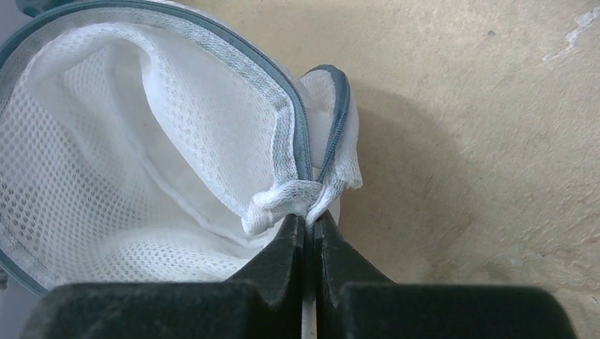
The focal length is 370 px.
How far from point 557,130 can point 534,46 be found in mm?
40

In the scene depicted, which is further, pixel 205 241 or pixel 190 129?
pixel 205 241

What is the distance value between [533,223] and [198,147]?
0.469 feet

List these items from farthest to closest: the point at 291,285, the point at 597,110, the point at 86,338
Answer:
1. the point at 597,110
2. the point at 291,285
3. the point at 86,338

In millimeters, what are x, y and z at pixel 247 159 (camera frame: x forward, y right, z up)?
(149, -21, 4)

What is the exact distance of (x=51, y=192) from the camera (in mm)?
171

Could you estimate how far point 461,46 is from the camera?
18.2 centimetres

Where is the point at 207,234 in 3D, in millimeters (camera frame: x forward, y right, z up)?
(176, -44, -31)

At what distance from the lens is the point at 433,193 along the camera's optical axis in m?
0.18

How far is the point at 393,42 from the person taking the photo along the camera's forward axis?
0.21 meters

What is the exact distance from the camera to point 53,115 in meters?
0.17

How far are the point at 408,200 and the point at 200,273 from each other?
0.11 m

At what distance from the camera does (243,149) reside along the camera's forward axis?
0.489 feet

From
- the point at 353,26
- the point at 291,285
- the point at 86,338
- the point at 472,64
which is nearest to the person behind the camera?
the point at 86,338

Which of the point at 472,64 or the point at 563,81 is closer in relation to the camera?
the point at 563,81

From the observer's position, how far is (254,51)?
5.80 inches

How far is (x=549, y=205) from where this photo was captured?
14.9 centimetres

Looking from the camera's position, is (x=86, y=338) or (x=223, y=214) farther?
(x=223, y=214)

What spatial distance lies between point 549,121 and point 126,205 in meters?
0.20

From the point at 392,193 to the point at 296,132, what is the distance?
8.5 cm

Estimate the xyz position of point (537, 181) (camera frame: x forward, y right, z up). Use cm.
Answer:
(15.3, 10.1, -0.5)

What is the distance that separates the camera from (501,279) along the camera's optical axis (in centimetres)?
15.8
